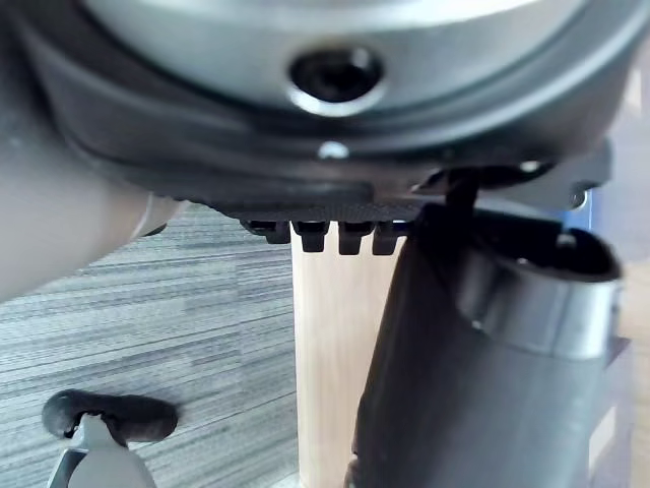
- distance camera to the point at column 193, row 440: 569 millimeters.
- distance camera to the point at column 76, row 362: 464 millimeters.
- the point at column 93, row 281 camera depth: 470 millimeters.
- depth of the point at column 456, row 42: 42 millimeters.
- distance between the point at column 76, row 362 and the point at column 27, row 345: 66 millimeters.
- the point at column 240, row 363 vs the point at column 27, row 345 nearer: The point at column 27, row 345.
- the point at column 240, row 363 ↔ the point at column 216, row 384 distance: 55 millimeters.
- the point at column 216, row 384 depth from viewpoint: 586 millimeters.
